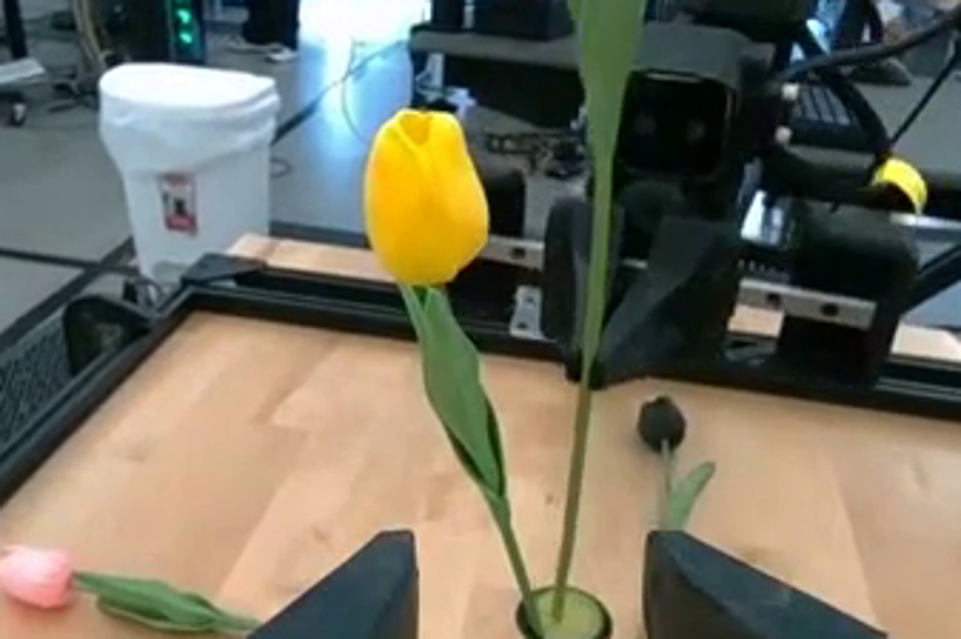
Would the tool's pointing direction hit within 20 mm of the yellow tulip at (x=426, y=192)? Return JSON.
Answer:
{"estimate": false}
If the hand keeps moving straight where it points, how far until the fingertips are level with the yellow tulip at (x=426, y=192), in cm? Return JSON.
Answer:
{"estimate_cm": 13.6}
